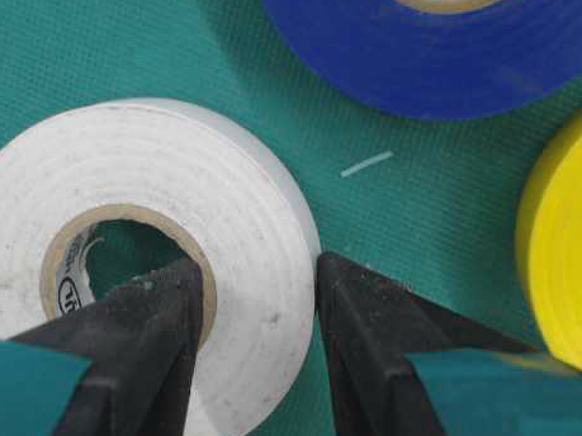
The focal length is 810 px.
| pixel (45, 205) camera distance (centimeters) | 15.8 |
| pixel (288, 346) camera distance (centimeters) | 16.0 |
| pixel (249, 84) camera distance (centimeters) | 17.4 |
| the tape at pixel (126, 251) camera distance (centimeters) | 18.4 |
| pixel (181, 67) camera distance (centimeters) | 17.6 |
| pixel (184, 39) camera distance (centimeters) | 17.5 |
